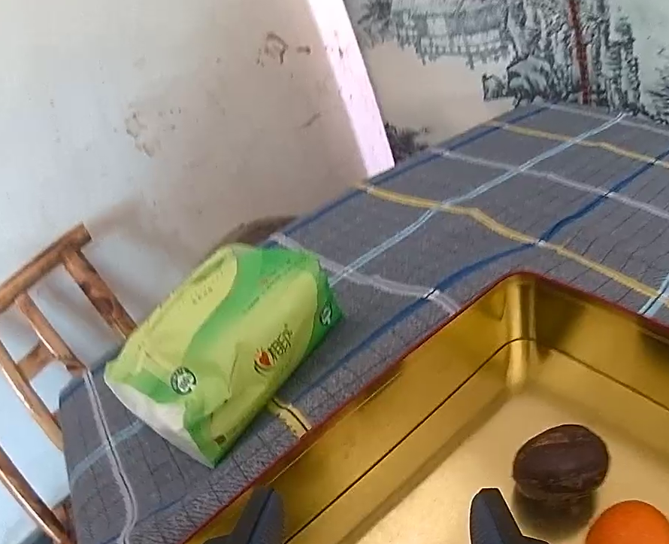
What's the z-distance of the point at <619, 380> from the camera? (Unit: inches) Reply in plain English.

It's roughly 7.8 inches from the lens.

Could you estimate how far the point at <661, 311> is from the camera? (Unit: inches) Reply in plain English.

About 9.1 inches from the camera.

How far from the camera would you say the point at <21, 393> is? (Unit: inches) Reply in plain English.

That's 25.1 inches.

